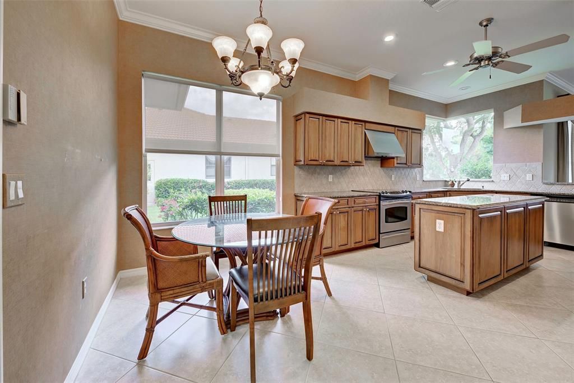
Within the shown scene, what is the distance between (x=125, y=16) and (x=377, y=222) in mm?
4490

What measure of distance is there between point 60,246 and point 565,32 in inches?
231

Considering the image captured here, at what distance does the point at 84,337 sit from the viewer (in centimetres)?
168

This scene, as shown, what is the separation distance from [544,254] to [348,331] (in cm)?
399

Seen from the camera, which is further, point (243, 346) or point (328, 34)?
point (328, 34)

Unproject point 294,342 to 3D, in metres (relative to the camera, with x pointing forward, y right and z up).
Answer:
(1.76, 0.05, -1.12)

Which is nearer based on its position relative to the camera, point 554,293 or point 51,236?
point 51,236

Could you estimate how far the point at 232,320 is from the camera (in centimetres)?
188

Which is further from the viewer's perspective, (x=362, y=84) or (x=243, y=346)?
(x=362, y=84)

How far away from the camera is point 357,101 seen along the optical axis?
4.13m

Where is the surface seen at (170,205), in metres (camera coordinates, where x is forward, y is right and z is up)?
(3.15, -1.55, -0.19)

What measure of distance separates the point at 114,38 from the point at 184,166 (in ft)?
5.14

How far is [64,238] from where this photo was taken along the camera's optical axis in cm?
140

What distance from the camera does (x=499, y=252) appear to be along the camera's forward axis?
2.59 metres

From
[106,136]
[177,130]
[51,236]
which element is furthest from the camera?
[177,130]

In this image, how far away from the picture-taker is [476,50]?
9.11 feet

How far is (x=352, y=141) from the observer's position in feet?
13.6

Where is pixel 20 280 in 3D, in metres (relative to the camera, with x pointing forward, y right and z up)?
(0.97, -1.09, -0.37)

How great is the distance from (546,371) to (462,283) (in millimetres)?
971

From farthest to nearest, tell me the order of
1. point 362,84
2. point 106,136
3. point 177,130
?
point 362,84 → point 177,130 → point 106,136

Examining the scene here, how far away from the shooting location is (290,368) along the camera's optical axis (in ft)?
5.01

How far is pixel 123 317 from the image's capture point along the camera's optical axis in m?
2.07

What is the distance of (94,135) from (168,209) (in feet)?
4.53
